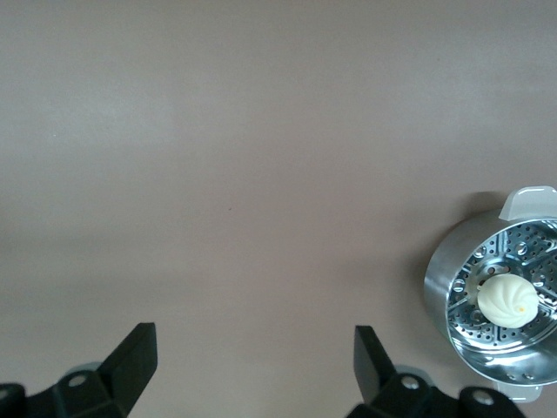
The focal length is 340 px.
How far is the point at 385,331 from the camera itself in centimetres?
53.7

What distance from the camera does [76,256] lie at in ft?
1.724

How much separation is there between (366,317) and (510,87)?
1.292 ft

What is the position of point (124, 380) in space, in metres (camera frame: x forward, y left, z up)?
(0.120, 0.056, -0.061)

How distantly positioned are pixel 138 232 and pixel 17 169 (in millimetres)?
203

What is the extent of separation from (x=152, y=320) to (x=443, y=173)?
0.504m

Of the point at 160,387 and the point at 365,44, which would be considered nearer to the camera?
the point at 365,44

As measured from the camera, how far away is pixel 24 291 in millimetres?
538

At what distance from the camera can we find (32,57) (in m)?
0.473

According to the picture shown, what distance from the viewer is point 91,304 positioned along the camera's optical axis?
0.540m

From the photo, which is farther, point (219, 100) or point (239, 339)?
point (239, 339)

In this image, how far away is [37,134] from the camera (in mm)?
492

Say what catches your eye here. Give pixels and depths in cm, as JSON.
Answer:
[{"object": "white bun", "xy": [506, 300], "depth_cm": 47.4}]

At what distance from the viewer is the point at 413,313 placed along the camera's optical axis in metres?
0.530

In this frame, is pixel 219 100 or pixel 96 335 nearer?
pixel 219 100

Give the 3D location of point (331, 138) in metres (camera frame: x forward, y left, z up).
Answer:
(0.484, -0.072, 0.104)

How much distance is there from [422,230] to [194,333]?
39.4cm

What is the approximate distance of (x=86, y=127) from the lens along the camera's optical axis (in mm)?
489
